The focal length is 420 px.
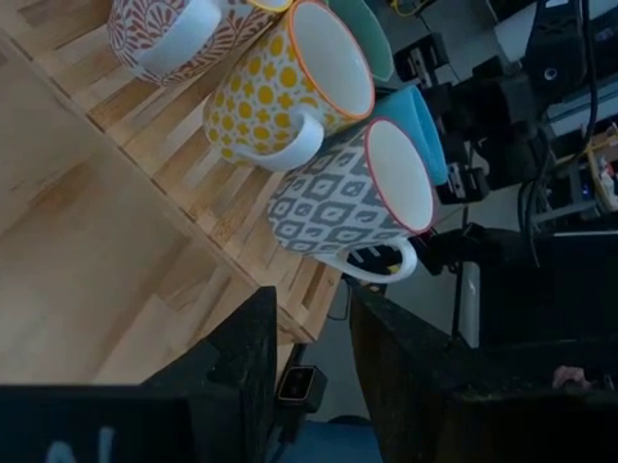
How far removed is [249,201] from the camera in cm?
32.9

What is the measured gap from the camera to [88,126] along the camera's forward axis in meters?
0.25

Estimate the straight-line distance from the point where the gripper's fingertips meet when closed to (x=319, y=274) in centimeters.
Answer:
25.4

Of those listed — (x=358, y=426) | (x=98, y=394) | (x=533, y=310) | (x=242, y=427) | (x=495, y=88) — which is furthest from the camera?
(x=533, y=310)

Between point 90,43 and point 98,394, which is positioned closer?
point 98,394

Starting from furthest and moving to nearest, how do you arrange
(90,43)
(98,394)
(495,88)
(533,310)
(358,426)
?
(533,310) > (358,426) > (495,88) > (90,43) > (98,394)

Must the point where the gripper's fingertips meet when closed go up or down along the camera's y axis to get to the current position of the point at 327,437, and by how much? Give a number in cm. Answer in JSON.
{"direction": "down", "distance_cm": 35.0}

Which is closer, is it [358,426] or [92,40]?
[92,40]

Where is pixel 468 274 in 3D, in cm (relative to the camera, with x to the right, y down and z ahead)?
(127.1, 34.7, 343.7)

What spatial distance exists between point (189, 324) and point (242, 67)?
0.28 meters

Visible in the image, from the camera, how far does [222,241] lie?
11.67 inches

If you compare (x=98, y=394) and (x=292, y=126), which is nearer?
(x=98, y=394)

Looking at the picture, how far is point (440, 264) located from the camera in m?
0.90

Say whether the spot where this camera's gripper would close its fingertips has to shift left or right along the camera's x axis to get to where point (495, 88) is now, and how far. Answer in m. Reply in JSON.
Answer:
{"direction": "right", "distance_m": 0.182}

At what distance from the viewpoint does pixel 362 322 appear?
0.307ft

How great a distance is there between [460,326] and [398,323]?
3151 mm

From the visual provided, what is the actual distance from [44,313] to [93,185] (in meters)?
0.13

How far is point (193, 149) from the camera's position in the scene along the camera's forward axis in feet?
1.00

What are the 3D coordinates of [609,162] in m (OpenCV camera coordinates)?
(3.555, -0.817, 5.164)

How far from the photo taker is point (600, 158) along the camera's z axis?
5.20m

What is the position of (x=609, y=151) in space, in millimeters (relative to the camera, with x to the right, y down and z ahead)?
(3534, -949, 5134)

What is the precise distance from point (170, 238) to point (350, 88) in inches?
10.47

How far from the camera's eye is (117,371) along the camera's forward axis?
367 mm

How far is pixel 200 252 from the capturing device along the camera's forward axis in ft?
1.56

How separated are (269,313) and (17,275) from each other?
1.104 feet

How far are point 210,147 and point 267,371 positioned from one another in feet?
0.84

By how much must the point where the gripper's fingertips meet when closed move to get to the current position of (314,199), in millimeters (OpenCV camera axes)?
(1, -42, 181)
